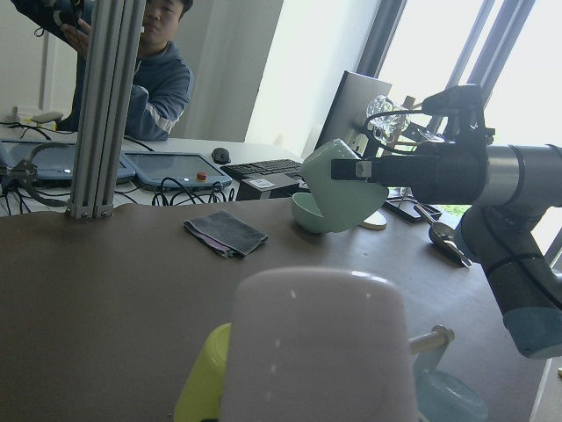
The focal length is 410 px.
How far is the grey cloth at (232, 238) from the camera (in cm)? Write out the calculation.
True size ≈ 13.0 cm
Endpoints: (196, 218), (253, 250)
Size in the image = √((253 - 196)² + (250 - 218)²) = 65 px
Distance = focal length × true size / size in the image = 410 × 13.0 / 65 = 82.0 cm
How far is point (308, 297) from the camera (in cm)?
12.0
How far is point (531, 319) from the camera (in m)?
0.442
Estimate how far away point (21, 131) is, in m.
1.163
